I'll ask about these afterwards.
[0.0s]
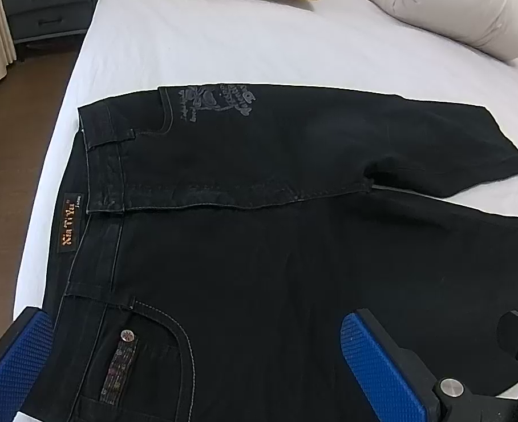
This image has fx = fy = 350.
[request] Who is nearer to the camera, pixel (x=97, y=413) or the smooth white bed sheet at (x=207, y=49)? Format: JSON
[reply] {"value": "pixel (x=97, y=413)"}
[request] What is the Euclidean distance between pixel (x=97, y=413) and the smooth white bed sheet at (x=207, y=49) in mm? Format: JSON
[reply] {"value_mm": 586}
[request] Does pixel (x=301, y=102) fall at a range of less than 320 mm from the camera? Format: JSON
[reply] {"value": false}
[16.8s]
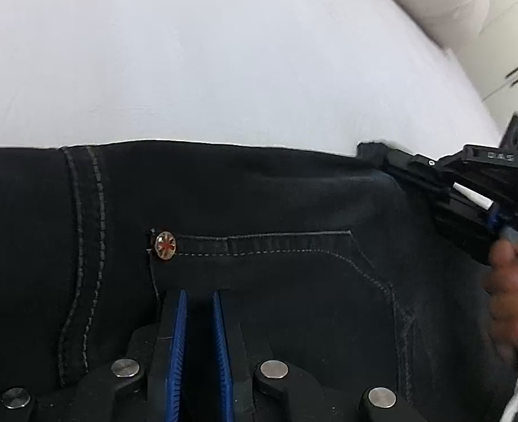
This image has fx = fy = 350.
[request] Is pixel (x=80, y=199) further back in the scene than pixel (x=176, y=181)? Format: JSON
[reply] {"value": false}
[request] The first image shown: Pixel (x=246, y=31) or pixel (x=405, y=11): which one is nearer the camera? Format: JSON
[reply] {"value": "pixel (x=246, y=31)"}
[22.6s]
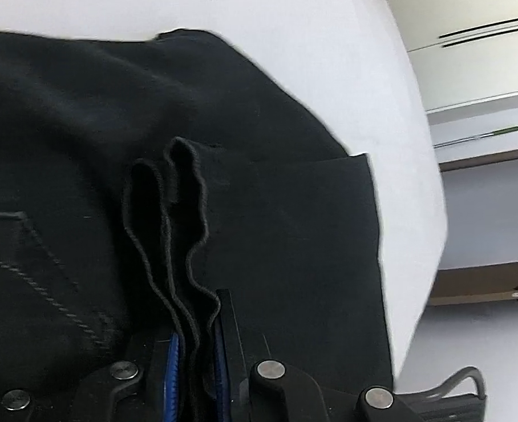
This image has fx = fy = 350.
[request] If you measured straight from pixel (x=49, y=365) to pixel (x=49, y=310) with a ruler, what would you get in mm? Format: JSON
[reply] {"value_mm": 17}
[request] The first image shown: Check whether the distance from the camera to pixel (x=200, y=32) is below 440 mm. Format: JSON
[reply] {"value": false}
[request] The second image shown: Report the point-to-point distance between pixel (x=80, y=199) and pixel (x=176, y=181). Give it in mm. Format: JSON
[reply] {"value_mm": 41}
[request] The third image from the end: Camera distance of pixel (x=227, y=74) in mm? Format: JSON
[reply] {"value_mm": 537}
